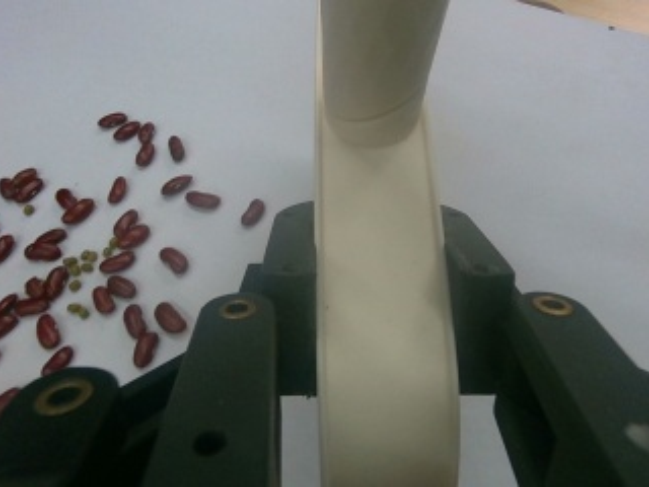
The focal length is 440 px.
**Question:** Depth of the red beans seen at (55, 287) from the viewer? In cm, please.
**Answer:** 20 centimetres

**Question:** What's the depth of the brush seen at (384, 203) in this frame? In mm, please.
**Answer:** 91 millimetres

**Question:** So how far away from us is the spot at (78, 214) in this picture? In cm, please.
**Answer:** 22 centimetres

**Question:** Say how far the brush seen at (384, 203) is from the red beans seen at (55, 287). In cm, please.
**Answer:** 17 centimetres

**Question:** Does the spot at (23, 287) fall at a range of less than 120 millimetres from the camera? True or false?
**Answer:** False

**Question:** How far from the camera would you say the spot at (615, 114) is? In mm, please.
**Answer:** 231 millimetres

